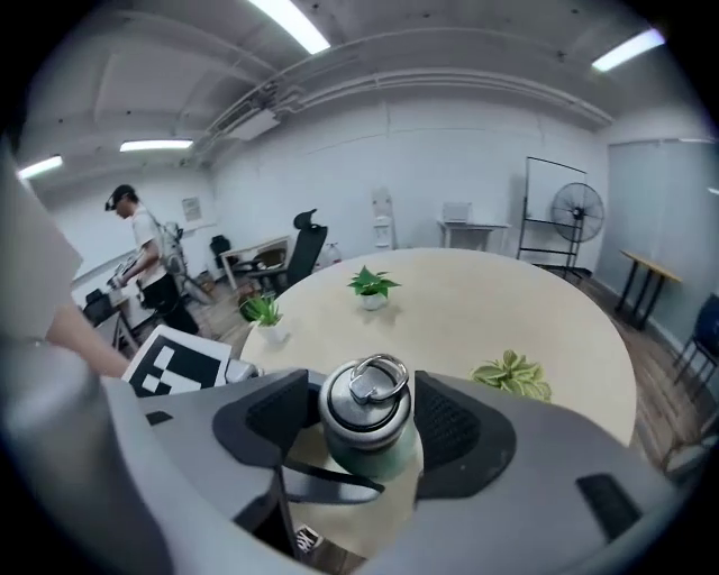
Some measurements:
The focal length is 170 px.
The photo places pixel (431, 391) at a depth of 0.08 m.
Pixel (431, 391) and pixel (292, 352) are 0.30 m apart.
From the camera's viewpoint, the closer of pixel (309, 318) and pixel (473, 245) is pixel (309, 318).
Pixel (233, 149) and pixel (397, 149) sit about 3.49 m from each other.
Pixel (292, 352) sits 0.31 m from the camera.
